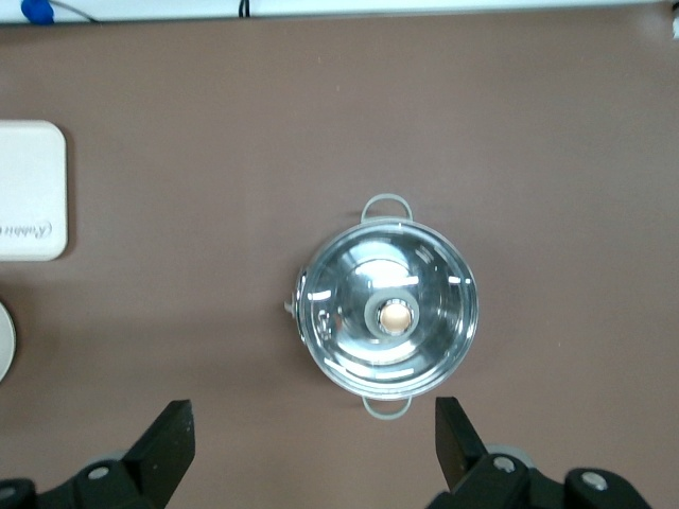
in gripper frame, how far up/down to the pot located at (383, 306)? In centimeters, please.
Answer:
Down: 4.1 centimeters.
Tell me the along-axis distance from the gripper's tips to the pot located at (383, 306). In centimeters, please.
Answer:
33.4 centimeters.
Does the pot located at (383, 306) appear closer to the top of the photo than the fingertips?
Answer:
Yes.
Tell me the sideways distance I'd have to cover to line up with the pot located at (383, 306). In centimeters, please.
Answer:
Right: 6.4 centimeters.
